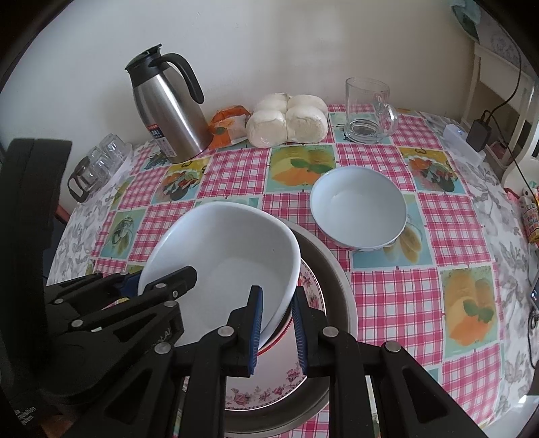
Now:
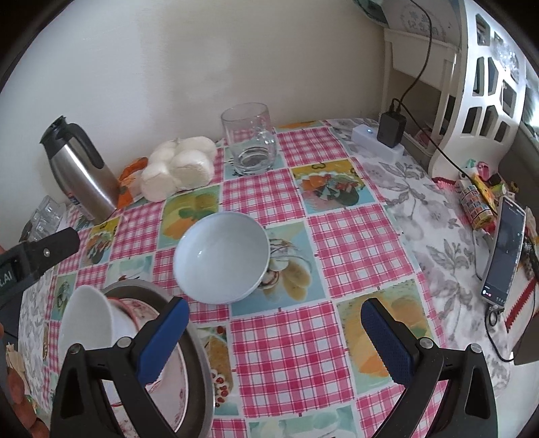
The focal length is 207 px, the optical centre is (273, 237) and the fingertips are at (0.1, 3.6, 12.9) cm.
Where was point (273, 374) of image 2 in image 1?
[385, 330]
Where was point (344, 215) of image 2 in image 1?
[444, 198]
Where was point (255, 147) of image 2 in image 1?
[363, 119]
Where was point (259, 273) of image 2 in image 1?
[398, 226]
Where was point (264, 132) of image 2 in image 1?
[390, 107]
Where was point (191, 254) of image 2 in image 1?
[327, 196]
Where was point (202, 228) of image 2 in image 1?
[337, 176]
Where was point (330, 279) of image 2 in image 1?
[436, 249]
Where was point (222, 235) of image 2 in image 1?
[357, 186]
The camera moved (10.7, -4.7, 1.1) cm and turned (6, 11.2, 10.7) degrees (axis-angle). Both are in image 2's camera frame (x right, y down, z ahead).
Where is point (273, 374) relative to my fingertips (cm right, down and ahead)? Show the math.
Same point in image 1: (385, 330)
Lens distortion: too large to triangulate
Estimated depth ~ 19.1 cm
Right of the camera ~ 0.0 cm
Down from the camera ~ 15.1 cm
From the fingertips = (right, down, depth) - fingertips = (0.0, 15.1, 19.1) - (0.1, 3.6, 12.9) = (-0.1, 11.5, 6.2) cm
Would closing now pinch that exact spot? no
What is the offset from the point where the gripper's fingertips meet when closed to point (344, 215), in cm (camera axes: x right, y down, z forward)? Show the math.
Same point in image 1: (444, 198)
Lens distortion: too large to triangulate
Estimated depth ~ 29.2 cm
Right of the camera ~ 10.6 cm
Down from the camera ~ -3.3 cm
From the fingertips = (right, down, depth) - fingertips = (10.6, -3.3, 29.2) - (0.1, 3.6, 12.9) = (10.5, -6.9, 16.3) cm
Would closing now pinch that exact spot? no
